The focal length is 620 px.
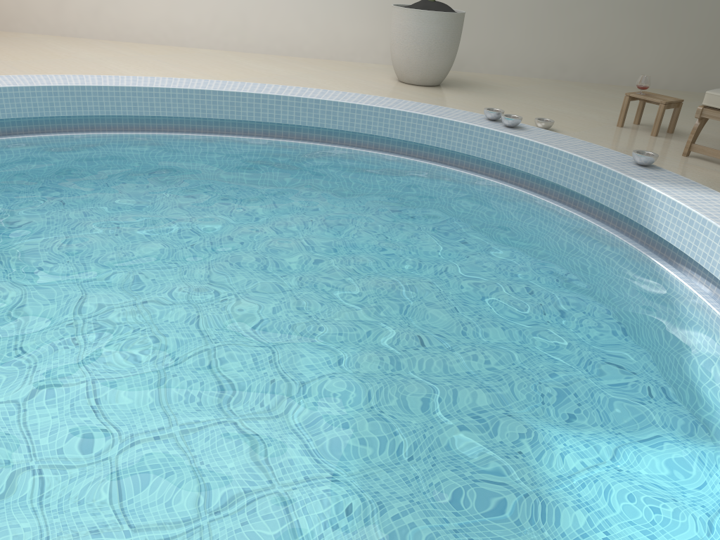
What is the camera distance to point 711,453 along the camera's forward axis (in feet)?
6.21

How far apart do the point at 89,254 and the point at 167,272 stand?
0.38m

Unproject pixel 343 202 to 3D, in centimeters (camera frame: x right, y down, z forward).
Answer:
(-9, -39, 356)

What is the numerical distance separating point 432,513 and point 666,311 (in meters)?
1.65

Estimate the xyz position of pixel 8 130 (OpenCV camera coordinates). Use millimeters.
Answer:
(-2335, -926, 4137)

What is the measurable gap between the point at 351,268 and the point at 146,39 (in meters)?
4.92

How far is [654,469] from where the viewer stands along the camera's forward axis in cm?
181

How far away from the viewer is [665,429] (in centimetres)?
198

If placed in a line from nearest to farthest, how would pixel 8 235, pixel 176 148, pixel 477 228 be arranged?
pixel 8 235, pixel 477 228, pixel 176 148

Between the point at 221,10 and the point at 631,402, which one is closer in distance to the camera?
the point at 631,402

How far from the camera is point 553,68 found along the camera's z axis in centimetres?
669

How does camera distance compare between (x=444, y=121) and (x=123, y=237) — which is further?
(x=444, y=121)

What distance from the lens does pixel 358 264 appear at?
112 inches

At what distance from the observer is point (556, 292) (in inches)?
109

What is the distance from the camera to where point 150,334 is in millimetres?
2206

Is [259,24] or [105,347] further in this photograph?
[259,24]

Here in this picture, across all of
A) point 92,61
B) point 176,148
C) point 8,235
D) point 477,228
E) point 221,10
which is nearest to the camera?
point 8,235

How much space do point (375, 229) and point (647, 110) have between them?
3602 mm

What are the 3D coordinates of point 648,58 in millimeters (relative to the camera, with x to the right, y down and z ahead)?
(3082, -2256, 6658)

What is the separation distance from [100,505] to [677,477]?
157 cm

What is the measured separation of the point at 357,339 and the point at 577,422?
2.63 ft

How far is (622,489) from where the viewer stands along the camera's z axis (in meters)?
1.73

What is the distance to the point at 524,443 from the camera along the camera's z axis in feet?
6.11
